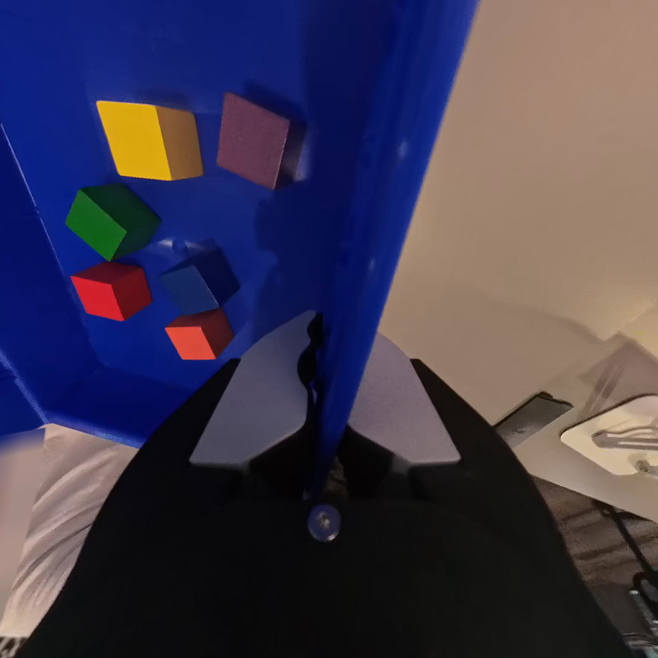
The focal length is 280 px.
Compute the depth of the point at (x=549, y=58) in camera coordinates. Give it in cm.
22.8

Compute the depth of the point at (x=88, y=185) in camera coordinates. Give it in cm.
14.8

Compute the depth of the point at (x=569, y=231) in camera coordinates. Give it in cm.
30.3

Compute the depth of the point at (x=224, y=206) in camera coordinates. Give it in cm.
14.0

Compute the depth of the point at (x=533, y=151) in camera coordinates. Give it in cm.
26.5

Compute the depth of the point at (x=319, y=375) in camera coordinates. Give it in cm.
10.5

